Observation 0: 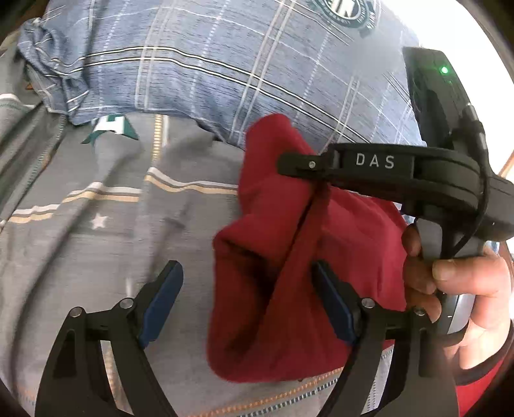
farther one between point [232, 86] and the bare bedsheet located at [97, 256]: point [232, 86]
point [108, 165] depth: 5.8 inches
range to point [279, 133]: 6.1 inches
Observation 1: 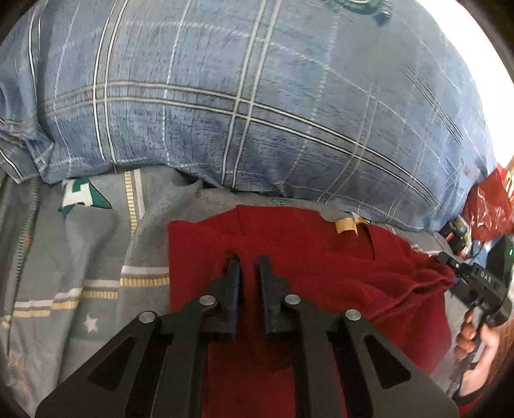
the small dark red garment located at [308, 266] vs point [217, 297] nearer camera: point [217, 297]
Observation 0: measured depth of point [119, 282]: 4.4 inches
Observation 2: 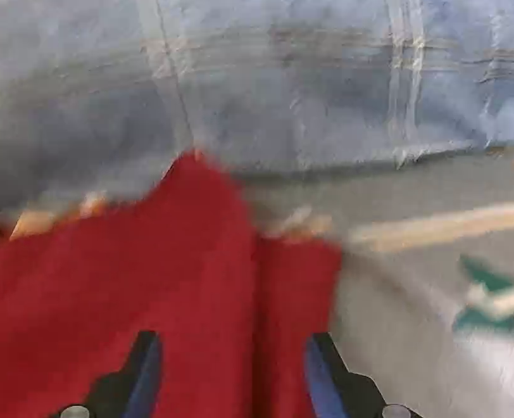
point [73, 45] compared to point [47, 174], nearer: point [73, 45]
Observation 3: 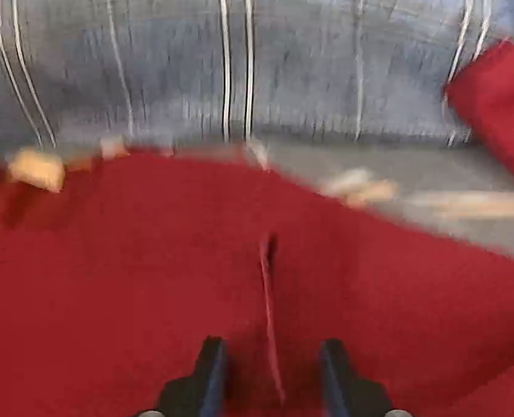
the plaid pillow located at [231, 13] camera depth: 8.0 inches
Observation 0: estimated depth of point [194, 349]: 4.0 inches
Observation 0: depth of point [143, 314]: 2.5 inches
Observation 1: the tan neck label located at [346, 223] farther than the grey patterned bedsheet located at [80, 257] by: 4.7 inches
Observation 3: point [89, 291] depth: 5.9 inches
